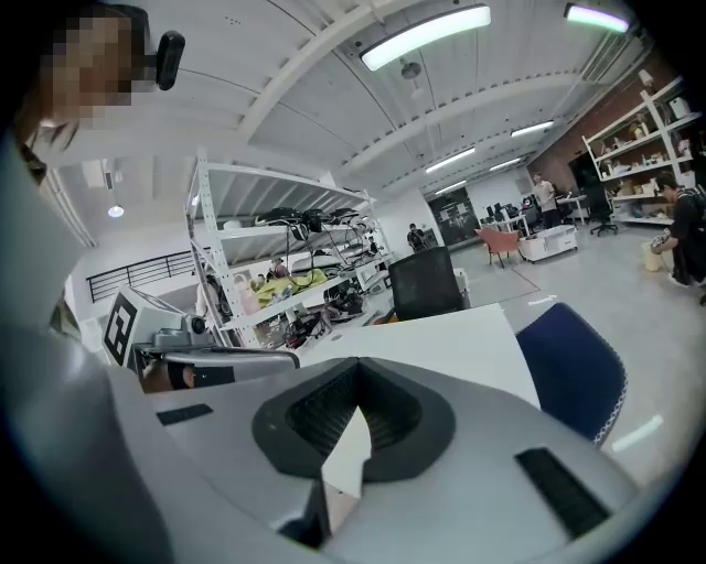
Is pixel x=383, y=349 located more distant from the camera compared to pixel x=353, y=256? no
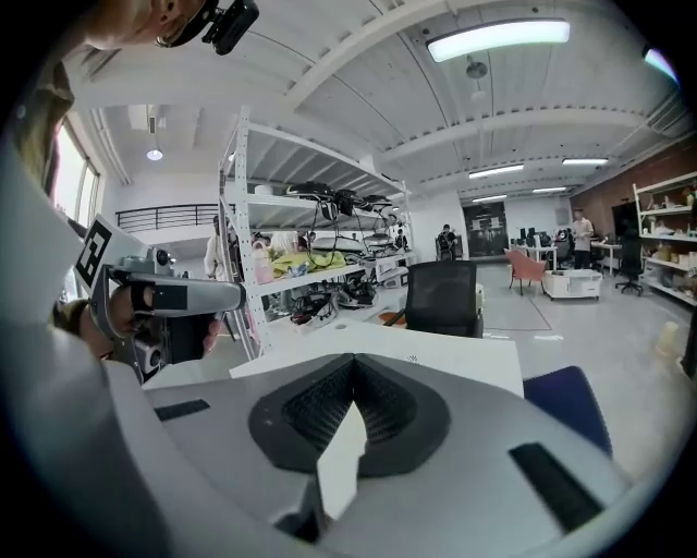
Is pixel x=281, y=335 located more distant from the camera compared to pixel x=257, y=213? yes
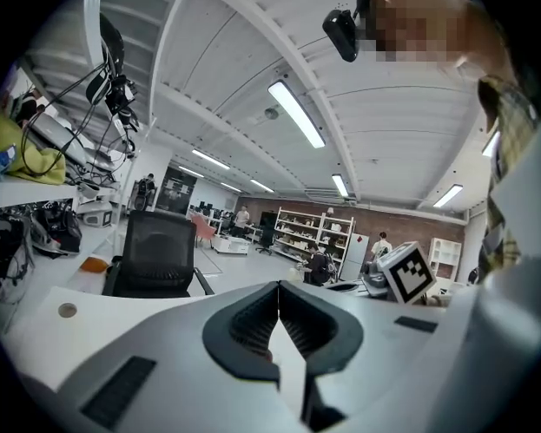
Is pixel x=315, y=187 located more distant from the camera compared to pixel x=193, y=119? yes
